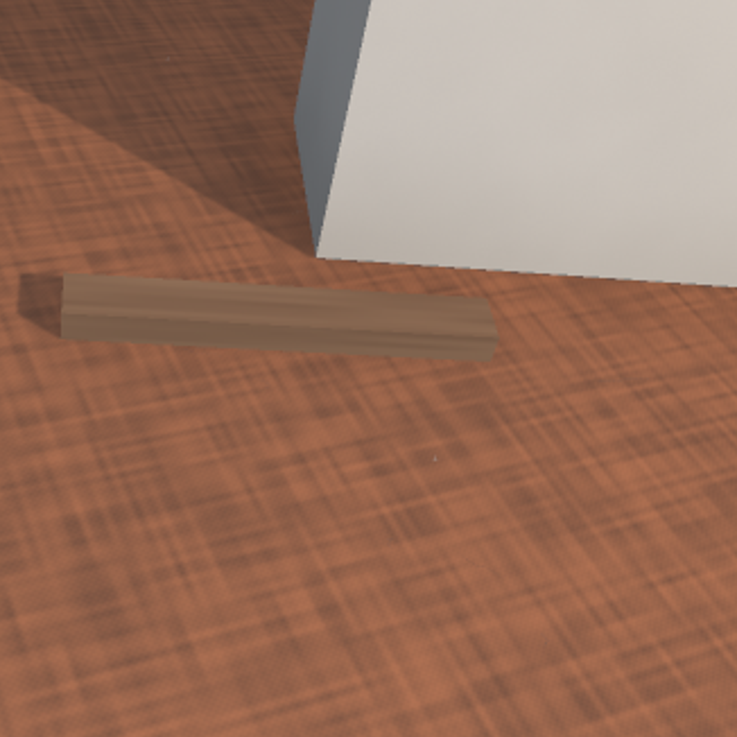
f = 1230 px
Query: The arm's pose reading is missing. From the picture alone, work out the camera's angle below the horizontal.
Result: Approx. 41°.
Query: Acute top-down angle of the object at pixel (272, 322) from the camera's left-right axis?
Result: Approx. 8°.
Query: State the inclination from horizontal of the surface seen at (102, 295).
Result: Approx. 0°.
